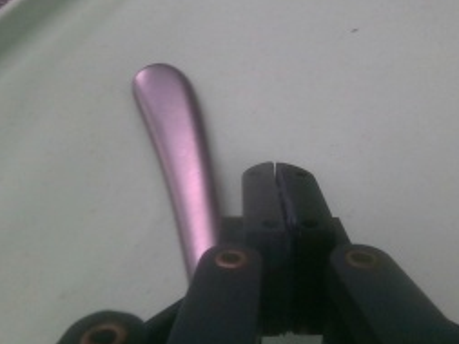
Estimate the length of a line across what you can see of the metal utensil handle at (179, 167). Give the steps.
Real size ≈ 1.5 cm
Endpoints: (162, 173), (209, 158)
Apparent size = sqrt((209 - 162)^2 + (173 - 158)^2) = 49 px
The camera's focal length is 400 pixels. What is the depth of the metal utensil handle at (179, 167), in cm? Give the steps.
Depth = focal length * real size / apparent size = 400 * 1.5 / 49 = 12.2 cm
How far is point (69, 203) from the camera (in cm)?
11.6
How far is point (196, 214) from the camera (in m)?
0.11
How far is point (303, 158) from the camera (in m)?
0.12
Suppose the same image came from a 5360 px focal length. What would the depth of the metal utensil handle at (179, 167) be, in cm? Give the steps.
Depth = focal length * real size / apparent size = 5360 * 1.5 / 49 = 164.1 cm
